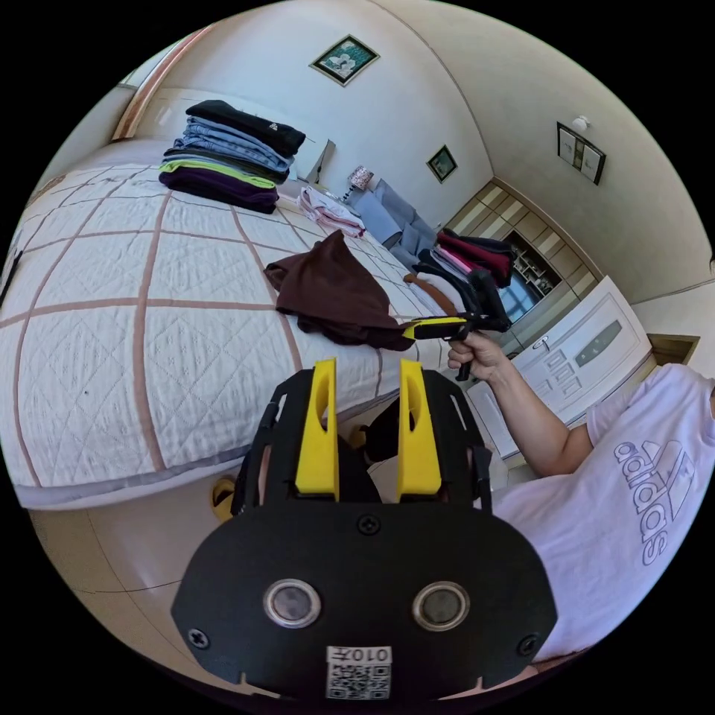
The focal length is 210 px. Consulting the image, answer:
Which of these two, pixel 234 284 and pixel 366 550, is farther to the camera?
pixel 234 284

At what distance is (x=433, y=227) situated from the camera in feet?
12.552

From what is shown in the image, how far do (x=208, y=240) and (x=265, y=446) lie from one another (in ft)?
1.532

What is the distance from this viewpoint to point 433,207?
3281 millimetres

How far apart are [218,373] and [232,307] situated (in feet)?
0.356

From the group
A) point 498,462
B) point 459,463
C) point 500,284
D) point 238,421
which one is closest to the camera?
point 459,463

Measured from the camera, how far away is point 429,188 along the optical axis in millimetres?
2831

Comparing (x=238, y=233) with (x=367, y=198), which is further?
(x=367, y=198)

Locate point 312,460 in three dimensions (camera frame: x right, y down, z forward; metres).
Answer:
(-0.017, 0.034, 0.069)

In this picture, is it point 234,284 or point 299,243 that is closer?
point 234,284

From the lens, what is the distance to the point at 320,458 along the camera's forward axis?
70mm

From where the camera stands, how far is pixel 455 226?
12.473ft

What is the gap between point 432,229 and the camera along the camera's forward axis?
3.822 m

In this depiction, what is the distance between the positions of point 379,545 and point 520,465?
3193 millimetres

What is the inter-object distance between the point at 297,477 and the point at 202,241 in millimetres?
473

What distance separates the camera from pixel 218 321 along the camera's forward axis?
0.244 meters

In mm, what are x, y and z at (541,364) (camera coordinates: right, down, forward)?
(2144, 3, 1901)

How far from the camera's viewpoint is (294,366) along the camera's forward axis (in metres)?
0.299

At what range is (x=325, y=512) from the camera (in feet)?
0.161

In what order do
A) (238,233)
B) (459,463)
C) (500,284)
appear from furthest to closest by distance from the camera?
(500,284) > (238,233) > (459,463)

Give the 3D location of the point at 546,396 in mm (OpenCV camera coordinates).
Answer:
(2231, 386, 1881)

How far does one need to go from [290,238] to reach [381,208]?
7.739 feet

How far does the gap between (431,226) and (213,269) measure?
4.819 m
